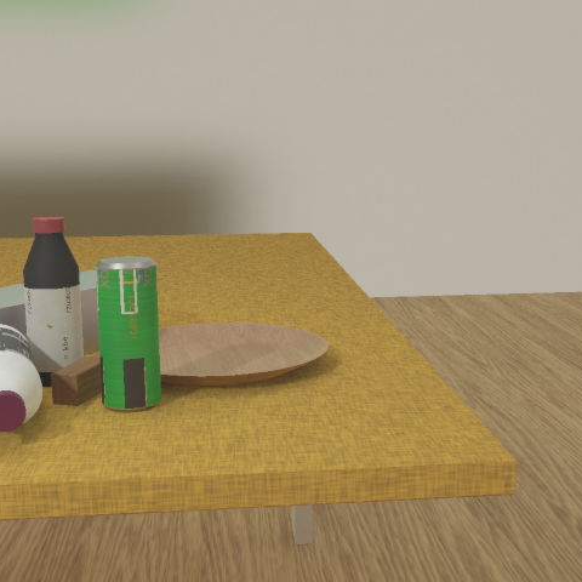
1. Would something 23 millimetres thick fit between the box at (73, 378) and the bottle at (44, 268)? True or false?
false
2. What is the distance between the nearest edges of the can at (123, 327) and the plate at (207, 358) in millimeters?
10 millimetres
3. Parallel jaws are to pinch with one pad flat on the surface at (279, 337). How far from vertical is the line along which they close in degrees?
27 deg
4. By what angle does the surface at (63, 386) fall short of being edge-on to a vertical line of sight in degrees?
0 deg
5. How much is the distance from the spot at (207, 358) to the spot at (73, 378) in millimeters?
186 millimetres
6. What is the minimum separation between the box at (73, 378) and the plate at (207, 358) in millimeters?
7 millimetres
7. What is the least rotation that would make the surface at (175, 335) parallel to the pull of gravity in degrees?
61 deg
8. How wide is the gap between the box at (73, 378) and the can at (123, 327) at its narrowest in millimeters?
20 millimetres
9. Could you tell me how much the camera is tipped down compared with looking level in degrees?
10 deg
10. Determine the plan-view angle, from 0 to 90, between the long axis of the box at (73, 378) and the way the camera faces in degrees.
16 deg
